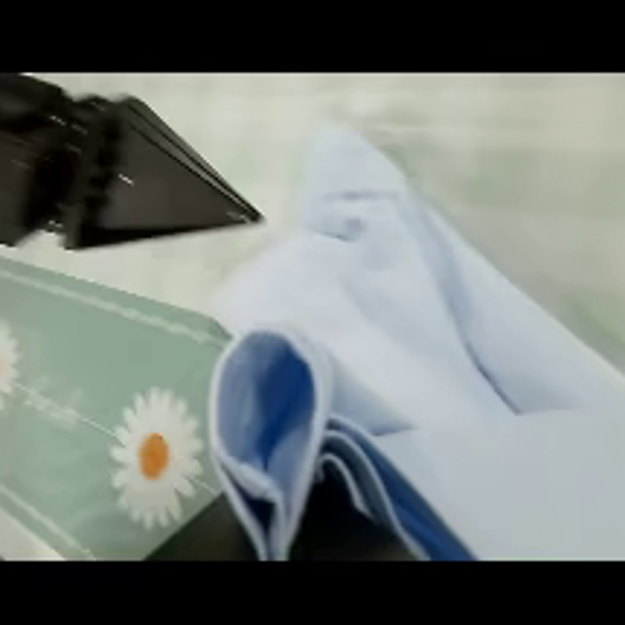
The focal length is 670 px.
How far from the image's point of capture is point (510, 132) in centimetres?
44.6

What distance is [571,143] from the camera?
420mm

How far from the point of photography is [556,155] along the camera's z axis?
0.42 m

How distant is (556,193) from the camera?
420mm

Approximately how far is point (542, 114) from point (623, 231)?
0.09 m

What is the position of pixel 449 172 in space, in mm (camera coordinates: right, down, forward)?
(92, -94, 465)

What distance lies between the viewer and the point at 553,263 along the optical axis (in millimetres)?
411

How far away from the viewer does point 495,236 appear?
0.44 meters

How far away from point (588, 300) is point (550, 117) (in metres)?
0.12

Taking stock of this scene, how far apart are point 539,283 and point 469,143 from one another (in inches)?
4.38

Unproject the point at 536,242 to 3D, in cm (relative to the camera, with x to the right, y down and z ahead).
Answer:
(13.6, -4.2, 42.1)

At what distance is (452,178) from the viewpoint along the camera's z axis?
0.46 metres

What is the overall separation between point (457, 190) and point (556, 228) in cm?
7.3

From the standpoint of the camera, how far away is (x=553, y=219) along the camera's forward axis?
1.368ft

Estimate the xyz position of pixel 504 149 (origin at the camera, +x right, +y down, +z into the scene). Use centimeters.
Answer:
(12.3, -10.4, 44.5)

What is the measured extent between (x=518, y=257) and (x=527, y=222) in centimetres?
2.2

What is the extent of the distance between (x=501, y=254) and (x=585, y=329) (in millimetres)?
72

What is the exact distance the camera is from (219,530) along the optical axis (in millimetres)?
140
